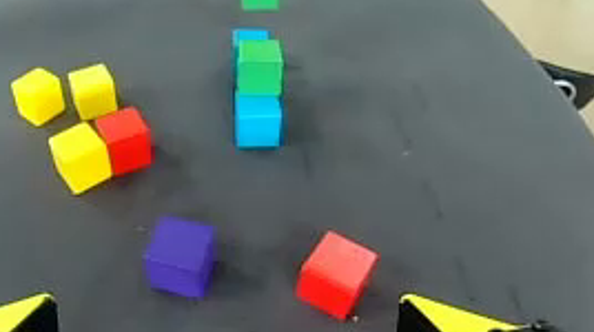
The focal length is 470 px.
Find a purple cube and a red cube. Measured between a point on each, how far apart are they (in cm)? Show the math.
Purple cube: pixel (178, 260), depth: about 22.7 cm
Red cube: pixel (335, 275), depth: about 22.0 cm
Difference across the image: about 7.8 cm
Depth difference = 22.7 - 22.0 = 0.7 cm
Straight-line distance = sqrt(difference across the image^2 + depth difference^2) = sqrt(7.8^2 + 0.7^2) = 7.8 cm
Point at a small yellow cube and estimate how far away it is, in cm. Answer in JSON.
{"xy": [41, 105], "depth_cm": 34.3}
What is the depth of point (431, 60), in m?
0.429
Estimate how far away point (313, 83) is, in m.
0.394
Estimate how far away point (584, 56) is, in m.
2.090
